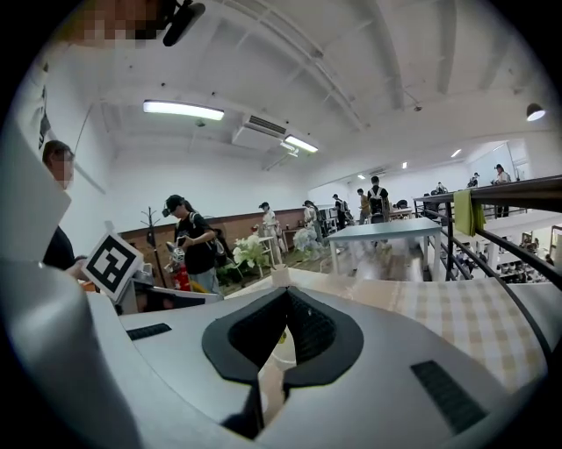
Along the camera's viewing axis, the spot at (217, 158) is 9 feet out.
A straight line from the spot at (305, 116) to the spot at (347, 133) would be 5 feet long.
Between the spot at (347, 133) and the spot at (215, 218), the one that lies farther from the camera is the spot at (347, 133).
The spot at (388, 253) and the spot at (305, 116) differ in depth, and the closer of them is the spot at (388, 253).
Going straight from the spot at (215, 218) to the spot at (388, 253) covers 12 feet.
The estimated depth of the spot at (331, 123) from the camera is 10 feet.
The camera sees the spot at (226, 209) at a depth of 10 feet.
From the spot at (331, 123) to the spot at (226, 209) it is 11 feet.
